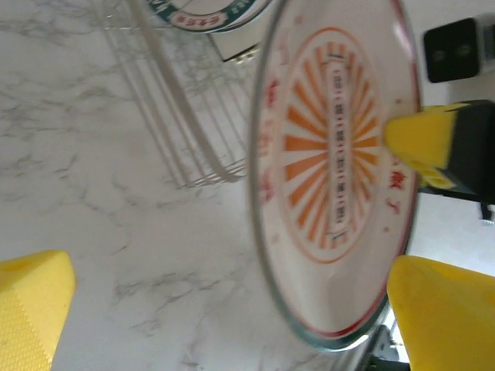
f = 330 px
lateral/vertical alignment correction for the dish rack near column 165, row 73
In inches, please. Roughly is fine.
left 2, up 0

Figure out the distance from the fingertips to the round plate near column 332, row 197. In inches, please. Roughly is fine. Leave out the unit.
3

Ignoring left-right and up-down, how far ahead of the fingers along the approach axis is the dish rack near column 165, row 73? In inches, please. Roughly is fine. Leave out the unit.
9

